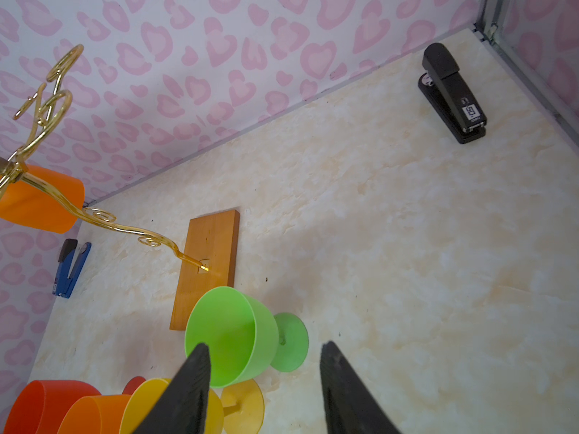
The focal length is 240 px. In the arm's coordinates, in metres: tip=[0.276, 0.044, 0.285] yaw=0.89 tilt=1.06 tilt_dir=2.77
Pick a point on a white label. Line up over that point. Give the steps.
White label: at (470, 110)
Going straight down, the gripper lands at: (362, 362)
Gap right in the image ≈ 0.203 m
Gap up in the image ≈ 0.284 m
Image right, in the arm's axes = (cos(yaw), sin(yaw)) = (cos(0.89), sin(0.89)) = (0.629, 0.777)
Image up, in the arm's axes = (-sin(yaw), cos(yaw)) = (-0.777, 0.629)
Move = gap right × image right + gap up × image up = 0.203 × (0.629, 0.777) + 0.284 × (-0.777, 0.629) = (-0.093, 0.336) m
Target = tip + move = (0.276, 0.044) + (-0.093, 0.336) = (0.183, 0.380) m
Length of the move = √((-0.093)² + 0.336²) = 0.349 m
Already lined up (within 0.02 m)? 0.349 ≥ 0.02, so no
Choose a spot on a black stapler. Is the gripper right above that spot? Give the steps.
Black stapler: at (448, 94)
Going straight down, the gripper lands at: (362, 362)
Gap right in the image ≈ 0.188 m
Gap up in the image ≈ 0.318 m
Image right, in the arm's axes = (cos(yaw), sin(yaw)) = (cos(0.89), sin(0.89)) = (0.629, 0.777)
Image up, in the arm's axes = (-sin(yaw), cos(yaw)) = (-0.777, 0.629)
Move = gap right × image right + gap up × image up = 0.188 × (0.629, 0.777) + 0.318 × (-0.777, 0.629) = (-0.129, 0.346) m
Target = tip + move = (0.276, 0.044) + (-0.129, 0.346) = (0.147, 0.390) m
Length of the move = √((-0.129)² + 0.346²) = 0.369 m
Lined up (within 0.02 m)? 0.369 ≥ 0.02, so no
